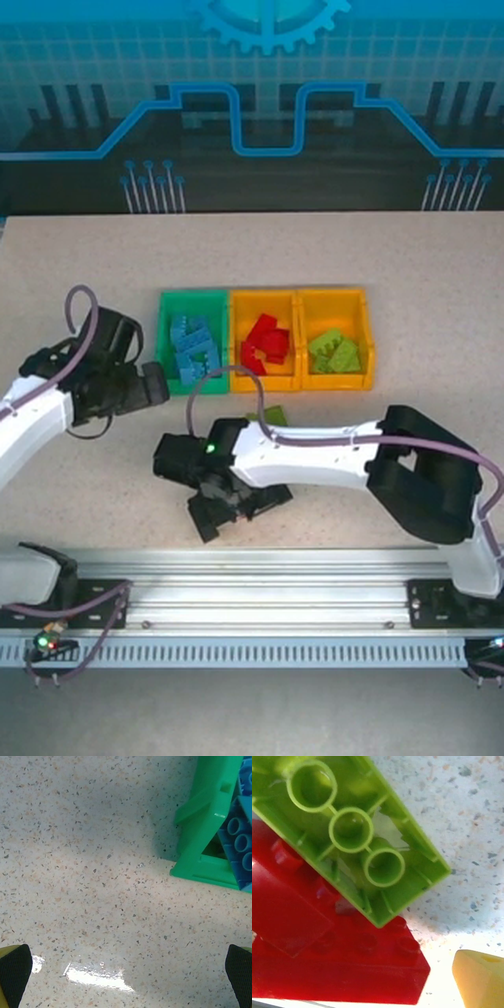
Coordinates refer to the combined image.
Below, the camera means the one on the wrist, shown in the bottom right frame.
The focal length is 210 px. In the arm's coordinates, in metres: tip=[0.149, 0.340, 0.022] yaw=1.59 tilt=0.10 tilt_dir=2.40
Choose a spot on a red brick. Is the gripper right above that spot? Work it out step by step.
Red brick: pixel (276, 908)
Going straight down, the gripper lands at: (354, 960)
Error right in the image: about -0.023 m
Error up in the image: about 0.038 m
Image right, in the arm's axes = (cos(yaw), sin(yaw)) = (cos(1.59), sin(1.59)) = (-0.019, 1.000)
Image up, in the arm's axes = (-sin(yaw), cos(yaw)) = (-1.000, -0.019)
Move = error right * image right + error up * image up = -0.023 * (-0.019, 1.000) + 0.038 * (-1.000, -0.019) = (-0.038, -0.024) m
New position = tip + move = (0.149, 0.340) + (-0.038, -0.024) = (0.111, 0.316) m
Length of the move = sqrt((-0.038)^2 + (-0.024)^2) = 0.045 m
Lined up (within 0.02 m)? 0.045 >= 0.02, so no
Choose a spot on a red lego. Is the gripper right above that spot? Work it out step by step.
Red lego: pixel (314, 955)
Going straight down, the gripper lands at: (354, 960)
Error right in the image: about -0.015 m
Error up in the image: about 0.016 m
Image right, in the arm's axes = (cos(yaw), sin(yaw)) = (cos(1.59), sin(1.59)) = (-0.019, 1.000)
Image up, in the arm's axes = (-sin(yaw), cos(yaw)) = (-1.000, -0.019)
Move = error right * image right + error up * image up = -0.015 * (-0.019, 1.000) + 0.016 * (-1.000, -0.019) = (-0.016, -0.015) m
New position = tip + move = (0.149, 0.340) + (-0.016, -0.015) = (0.133, 0.325) m
Length of the move = sqrt((-0.016)^2 + (-0.015)^2) = 0.022 m
Lined up (within 0.02 m)? 0.022 >= 0.02, so no
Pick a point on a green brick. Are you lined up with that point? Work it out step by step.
Green brick: pixel (339, 829)
Going straight down, the gripper lands at: (354, 960)
Error right in the image: about -0.004 m
Error up in the image: about 0.057 m
Image right, in the arm's axes = (cos(yaw), sin(yaw)) = (cos(1.59), sin(1.59)) = (-0.019, 1.000)
Image up, in the arm's axes = (-sin(yaw), cos(yaw)) = (-1.000, -0.019)
Move = error right * image right + error up * image up = -0.004 * (-0.019, 1.000) + 0.057 * (-1.000, -0.019) = (-0.057, -0.005) m
New position = tip + move = (0.149, 0.340) + (-0.057, -0.005) = (0.092, 0.335) m
Length of the move = sqrt((-0.057)^2 + (-0.005)^2) = 0.057 m
Lined up (within 0.02 m)? 0.057 >= 0.02, so no
